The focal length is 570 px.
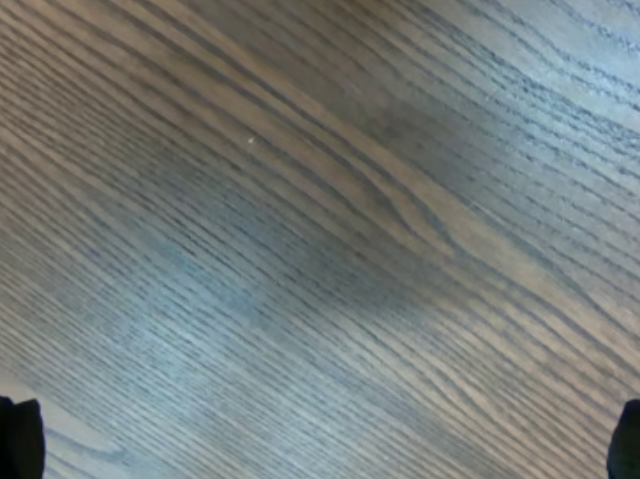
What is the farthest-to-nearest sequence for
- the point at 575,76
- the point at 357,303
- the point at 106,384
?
the point at 106,384 > the point at 357,303 > the point at 575,76

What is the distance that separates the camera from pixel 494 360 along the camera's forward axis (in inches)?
7.92

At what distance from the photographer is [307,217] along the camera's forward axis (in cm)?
19.2

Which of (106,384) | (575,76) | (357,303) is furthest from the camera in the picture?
(106,384)

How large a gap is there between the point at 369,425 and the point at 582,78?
13.9cm

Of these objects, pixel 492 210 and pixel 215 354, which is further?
pixel 215 354

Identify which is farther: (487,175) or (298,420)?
(298,420)

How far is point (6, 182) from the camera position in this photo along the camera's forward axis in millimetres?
200

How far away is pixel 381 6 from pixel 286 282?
9.5cm

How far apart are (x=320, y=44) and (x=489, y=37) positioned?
50mm

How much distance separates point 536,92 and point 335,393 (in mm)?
124

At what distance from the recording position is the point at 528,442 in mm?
211

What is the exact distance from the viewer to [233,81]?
18.0cm

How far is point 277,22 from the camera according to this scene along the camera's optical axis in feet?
0.566

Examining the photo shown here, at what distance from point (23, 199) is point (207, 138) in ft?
0.240

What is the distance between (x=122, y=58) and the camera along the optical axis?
0.181m

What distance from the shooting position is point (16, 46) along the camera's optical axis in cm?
18.4

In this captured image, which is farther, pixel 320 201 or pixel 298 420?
pixel 298 420

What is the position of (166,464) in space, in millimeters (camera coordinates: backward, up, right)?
(-233, -92, -63)

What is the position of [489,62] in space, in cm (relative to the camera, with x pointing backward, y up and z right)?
(-17.0, 5.2, 5.0)

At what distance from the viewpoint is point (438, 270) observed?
0.193 m

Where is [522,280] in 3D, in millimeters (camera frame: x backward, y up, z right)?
(-191, -14, 67)

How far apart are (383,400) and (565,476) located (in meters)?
0.073
